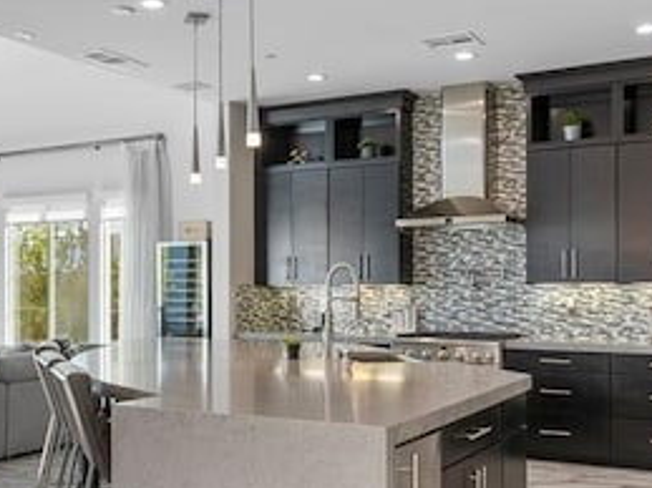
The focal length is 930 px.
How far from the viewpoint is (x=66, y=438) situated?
427cm

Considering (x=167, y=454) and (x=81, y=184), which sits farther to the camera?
(x=81, y=184)

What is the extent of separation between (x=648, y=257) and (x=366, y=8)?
280 cm

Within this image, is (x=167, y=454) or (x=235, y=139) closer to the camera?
(x=167, y=454)

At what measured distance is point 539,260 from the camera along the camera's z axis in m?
7.03

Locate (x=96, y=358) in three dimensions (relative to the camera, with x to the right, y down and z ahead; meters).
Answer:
(-1.12, 0.56, 4.42)

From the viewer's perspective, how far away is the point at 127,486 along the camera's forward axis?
2.88 metres

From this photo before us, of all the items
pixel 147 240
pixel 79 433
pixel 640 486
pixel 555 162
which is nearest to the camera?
pixel 79 433

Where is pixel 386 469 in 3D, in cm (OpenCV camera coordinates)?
(16, 60, 248)

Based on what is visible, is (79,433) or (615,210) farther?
(615,210)

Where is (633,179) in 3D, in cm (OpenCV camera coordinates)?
(212, -44, 672)

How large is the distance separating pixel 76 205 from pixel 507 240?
14.1 feet

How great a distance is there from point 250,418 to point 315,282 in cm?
523

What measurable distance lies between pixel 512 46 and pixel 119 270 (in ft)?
14.5

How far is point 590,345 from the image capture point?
6.59m

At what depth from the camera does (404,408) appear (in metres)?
2.78

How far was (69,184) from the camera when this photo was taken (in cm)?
923

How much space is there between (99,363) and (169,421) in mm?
1465

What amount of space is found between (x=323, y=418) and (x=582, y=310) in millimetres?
4971

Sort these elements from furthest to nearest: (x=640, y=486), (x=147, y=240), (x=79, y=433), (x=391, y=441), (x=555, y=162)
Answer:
(x=147, y=240), (x=555, y=162), (x=640, y=486), (x=79, y=433), (x=391, y=441)

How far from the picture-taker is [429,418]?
271cm

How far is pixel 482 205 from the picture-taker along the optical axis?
7.16 m

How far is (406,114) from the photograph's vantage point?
7.75 meters
